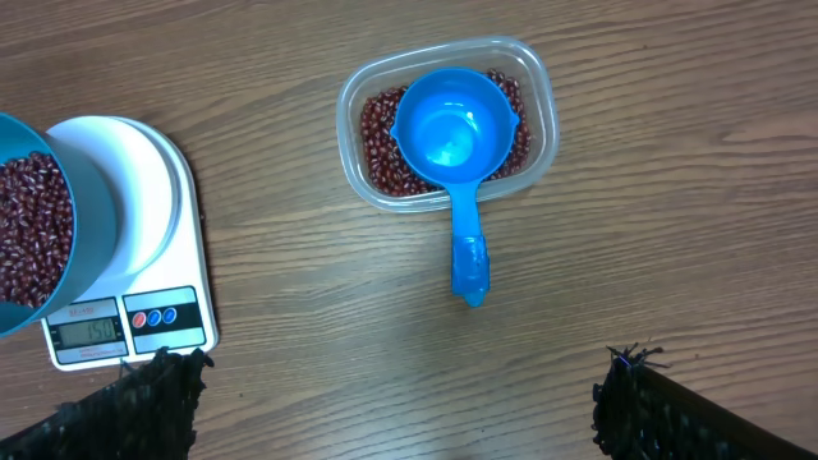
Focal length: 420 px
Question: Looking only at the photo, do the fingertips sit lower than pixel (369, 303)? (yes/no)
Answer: yes

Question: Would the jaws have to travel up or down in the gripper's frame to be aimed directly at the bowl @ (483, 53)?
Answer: up

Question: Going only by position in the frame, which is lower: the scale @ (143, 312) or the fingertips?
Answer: the fingertips

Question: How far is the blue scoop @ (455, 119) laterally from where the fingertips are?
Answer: 3.9 centimeters to the right

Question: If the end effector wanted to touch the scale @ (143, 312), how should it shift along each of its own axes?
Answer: 23.4 centimeters to the left; 14.9 centimeters down; 22.8 centimeters forward

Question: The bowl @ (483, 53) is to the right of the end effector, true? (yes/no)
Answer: yes

